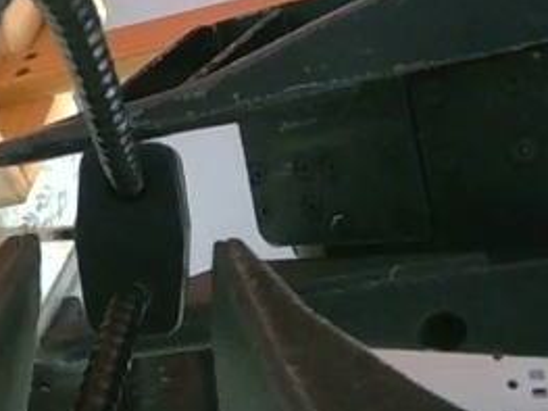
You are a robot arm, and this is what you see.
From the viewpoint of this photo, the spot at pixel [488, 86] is 195 millimetres away.
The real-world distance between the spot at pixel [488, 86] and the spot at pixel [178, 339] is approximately 84 millimetres.
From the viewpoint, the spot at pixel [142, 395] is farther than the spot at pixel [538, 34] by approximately 371 millimetres.
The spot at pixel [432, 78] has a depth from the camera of 201 millimetres.
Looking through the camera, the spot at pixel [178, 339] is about 185 millimetres away.
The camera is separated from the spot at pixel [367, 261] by 194 millimetres.
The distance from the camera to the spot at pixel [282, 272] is 196 millimetres.
